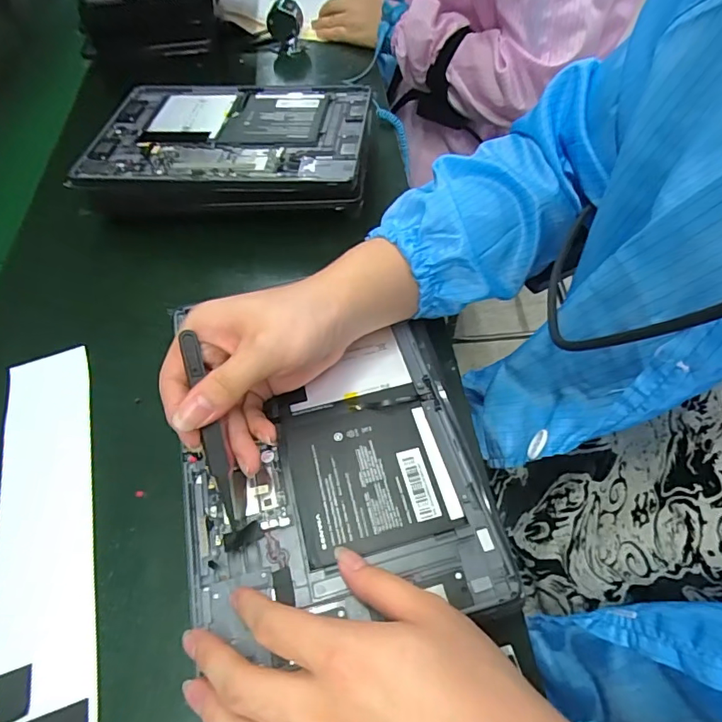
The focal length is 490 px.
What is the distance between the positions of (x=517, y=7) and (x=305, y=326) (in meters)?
0.462

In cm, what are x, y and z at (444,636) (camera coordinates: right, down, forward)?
(3.5, 11.4, 20.3)

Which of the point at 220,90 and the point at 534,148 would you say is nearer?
the point at 534,148

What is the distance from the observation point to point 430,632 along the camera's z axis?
20.4 centimetres

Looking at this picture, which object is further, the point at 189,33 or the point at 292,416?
the point at 189,33

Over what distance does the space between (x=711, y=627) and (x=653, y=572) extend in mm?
48

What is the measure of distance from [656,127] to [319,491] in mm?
257

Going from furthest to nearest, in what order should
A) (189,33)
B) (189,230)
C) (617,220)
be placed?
(189,33) > (189,230) > (617,220)

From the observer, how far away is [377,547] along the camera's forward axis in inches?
10.64

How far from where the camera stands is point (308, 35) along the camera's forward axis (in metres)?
0.688

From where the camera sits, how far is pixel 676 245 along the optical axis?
0.662 ft

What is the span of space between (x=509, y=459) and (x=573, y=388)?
2.92 inches

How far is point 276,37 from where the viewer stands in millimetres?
680

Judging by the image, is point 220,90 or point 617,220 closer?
point 617,220

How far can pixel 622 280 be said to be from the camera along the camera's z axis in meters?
0.226

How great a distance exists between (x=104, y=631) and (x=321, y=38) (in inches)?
29.37

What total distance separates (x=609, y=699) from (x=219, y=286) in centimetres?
40.3

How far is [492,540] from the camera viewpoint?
269 millimetres

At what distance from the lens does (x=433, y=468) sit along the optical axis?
11.51 inches

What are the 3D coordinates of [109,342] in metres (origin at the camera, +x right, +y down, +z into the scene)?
(-0.207, -0.015, 0.402)

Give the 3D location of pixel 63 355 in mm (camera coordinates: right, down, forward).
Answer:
(-233, -5, 383)

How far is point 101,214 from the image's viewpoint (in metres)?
0.461

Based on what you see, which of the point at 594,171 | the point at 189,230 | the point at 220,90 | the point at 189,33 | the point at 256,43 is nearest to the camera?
the point at 594,171
